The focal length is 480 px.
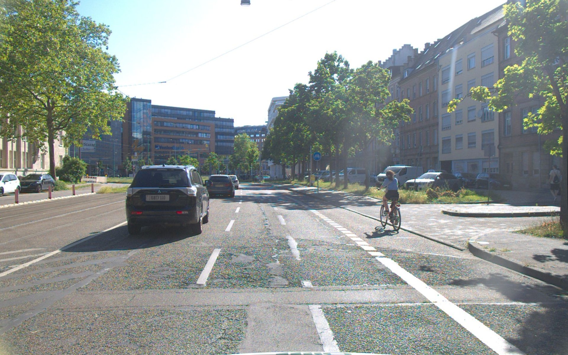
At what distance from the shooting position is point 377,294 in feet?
20.9

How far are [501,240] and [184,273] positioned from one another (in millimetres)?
7138

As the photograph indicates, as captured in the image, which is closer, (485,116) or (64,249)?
(64,249)

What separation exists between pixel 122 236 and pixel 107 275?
4.56 meters

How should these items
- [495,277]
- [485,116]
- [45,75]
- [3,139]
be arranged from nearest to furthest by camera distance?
[495,277] → [45,75] → [485,116] → [3,139]

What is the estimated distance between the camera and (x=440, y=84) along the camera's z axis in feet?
197

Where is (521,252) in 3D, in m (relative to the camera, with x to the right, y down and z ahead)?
(4.48, 1.42, 9.20)

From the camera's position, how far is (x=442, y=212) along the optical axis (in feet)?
60.1

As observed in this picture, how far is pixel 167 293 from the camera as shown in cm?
626

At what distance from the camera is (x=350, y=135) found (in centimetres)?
3554

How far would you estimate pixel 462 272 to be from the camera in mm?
8000

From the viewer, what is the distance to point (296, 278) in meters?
7.27

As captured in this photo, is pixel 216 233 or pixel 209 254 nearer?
pixel 209 254

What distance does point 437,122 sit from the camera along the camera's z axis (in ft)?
200

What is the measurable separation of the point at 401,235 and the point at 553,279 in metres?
5.16

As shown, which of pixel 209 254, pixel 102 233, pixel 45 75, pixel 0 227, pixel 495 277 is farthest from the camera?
pixel 45 75

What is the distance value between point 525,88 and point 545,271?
5200 millimetres

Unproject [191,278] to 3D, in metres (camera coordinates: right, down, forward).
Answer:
(-1.47, 1.50, 7.23)

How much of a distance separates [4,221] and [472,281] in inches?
576

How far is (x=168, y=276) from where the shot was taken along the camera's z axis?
7438 millimetres

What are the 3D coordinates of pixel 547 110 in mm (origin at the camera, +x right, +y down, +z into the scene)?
(6714, -1577, 12398)

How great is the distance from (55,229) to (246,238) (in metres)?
6.03
